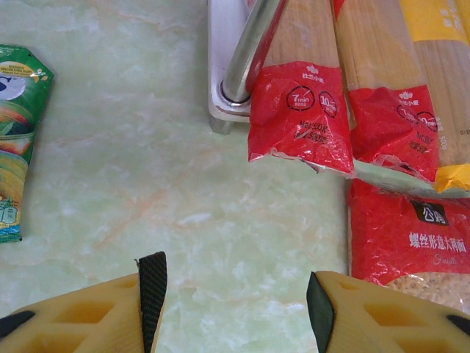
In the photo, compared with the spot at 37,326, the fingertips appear higher.
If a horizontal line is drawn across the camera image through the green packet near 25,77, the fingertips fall below it.
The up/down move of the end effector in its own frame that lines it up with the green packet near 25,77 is 0.026 meters up.
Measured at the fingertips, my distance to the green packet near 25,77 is 0.268 meters.
